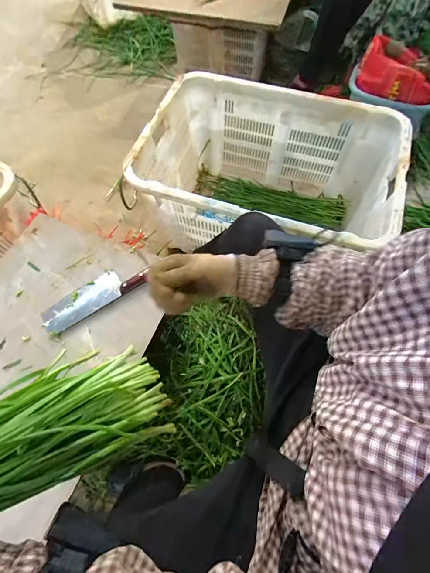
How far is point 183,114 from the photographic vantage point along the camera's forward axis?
955 millimetres

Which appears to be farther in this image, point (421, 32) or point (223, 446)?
point (421, 32)

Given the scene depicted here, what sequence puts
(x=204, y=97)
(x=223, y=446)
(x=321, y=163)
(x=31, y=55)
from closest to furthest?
(x=223, y=446) < (x=204, y=97) < (x=321, y=163) < (x=31, y=55)

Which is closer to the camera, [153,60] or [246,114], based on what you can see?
[246,114]

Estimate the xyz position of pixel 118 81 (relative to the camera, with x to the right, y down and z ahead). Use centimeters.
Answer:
(-47.2, -100.7, 145.5)

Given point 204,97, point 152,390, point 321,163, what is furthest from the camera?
point 321,163

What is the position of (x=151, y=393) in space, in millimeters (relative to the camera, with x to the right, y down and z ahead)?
(-73, 124, 343)

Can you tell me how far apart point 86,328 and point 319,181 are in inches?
35.90

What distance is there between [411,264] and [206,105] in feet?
2.921

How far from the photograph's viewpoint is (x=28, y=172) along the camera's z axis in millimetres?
1118

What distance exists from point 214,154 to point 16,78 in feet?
3.561

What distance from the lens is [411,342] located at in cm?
24.2

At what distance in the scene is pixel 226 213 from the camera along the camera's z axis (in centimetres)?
69.7

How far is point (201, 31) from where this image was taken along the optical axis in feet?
3.731

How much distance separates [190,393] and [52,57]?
1672mm

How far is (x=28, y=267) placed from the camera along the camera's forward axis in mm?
691

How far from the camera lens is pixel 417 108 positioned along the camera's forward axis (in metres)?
1.000

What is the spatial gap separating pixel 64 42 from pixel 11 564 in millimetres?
2036

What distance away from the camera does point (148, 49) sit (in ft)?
4.714

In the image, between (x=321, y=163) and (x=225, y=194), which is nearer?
(x=321, y=163)

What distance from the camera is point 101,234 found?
1079mm

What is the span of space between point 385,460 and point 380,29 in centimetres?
150.2

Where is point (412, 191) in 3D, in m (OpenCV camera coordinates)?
(0.779, -0.376, 1.169)
